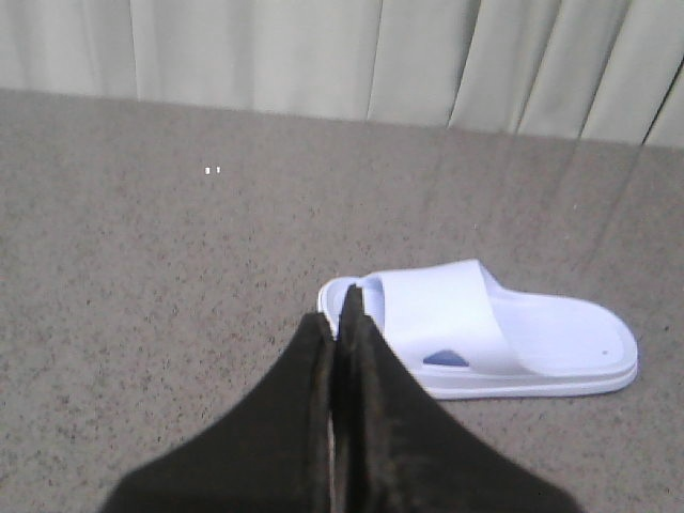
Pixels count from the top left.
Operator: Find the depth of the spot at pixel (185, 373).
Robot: 36.1 cm
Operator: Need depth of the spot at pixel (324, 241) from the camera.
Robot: 50.4 cm
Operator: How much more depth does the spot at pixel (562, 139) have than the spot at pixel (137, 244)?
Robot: 30.3 cm
